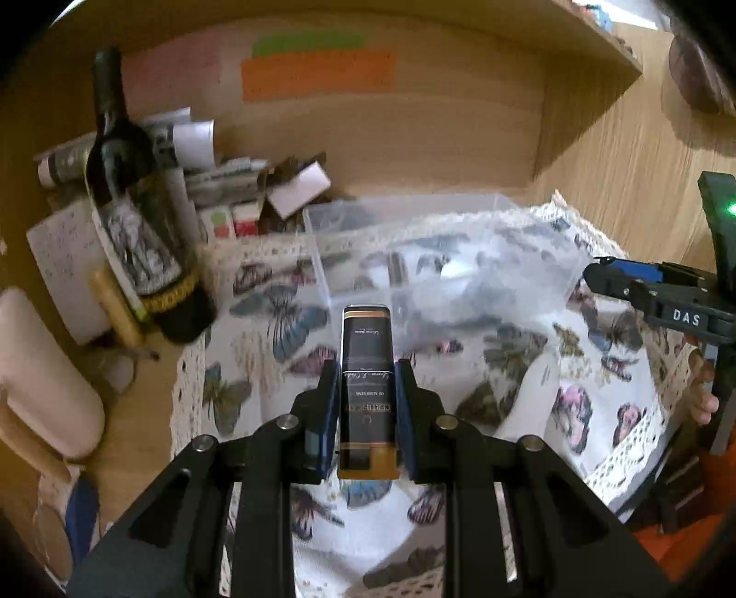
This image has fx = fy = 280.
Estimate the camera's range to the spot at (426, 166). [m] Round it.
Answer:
~0.41 meters
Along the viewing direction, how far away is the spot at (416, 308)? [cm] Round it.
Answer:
~19 centimeters
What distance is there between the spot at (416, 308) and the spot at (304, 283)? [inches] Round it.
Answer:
~6 inches
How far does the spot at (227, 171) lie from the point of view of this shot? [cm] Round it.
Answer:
~24 centimeters
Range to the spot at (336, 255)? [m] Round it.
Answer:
~0.33 meters
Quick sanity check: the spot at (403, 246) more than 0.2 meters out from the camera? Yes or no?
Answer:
Yes
